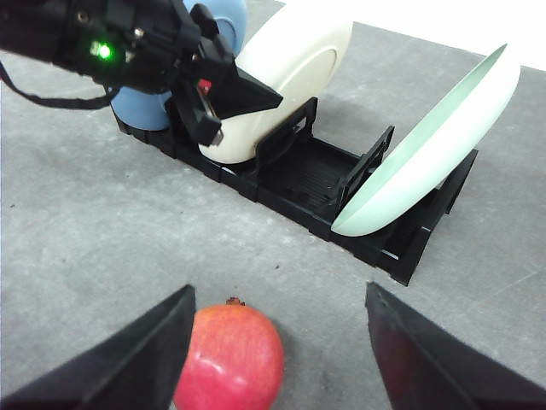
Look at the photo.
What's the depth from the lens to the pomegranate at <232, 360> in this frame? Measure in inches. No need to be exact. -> 9 inches, roughly.
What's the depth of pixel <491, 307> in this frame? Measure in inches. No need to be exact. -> 13 inches, roughly.
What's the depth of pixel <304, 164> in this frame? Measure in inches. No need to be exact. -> 18 inches, roughly.
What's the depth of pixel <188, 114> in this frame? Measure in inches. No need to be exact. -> 10 inches, roughly.
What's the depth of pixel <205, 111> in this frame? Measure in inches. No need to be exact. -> 10 inches, roughly.
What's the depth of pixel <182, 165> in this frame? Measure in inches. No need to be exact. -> 18 inches, roughly.
